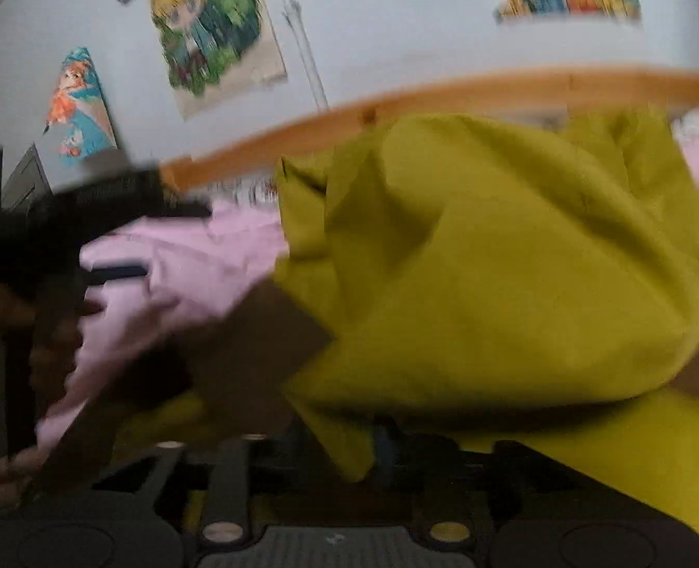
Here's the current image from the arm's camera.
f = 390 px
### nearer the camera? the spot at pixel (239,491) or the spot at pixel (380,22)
The spot at pixel (239,491).

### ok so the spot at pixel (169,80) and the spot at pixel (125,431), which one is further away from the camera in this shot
The spot at pixel (169,80).

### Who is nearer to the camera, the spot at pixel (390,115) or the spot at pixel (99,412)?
The spot at pixel (99,412).

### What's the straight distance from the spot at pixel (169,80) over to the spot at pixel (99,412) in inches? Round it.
Approx. 27 in.

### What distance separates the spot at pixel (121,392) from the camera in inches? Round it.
Approx. 11 in.

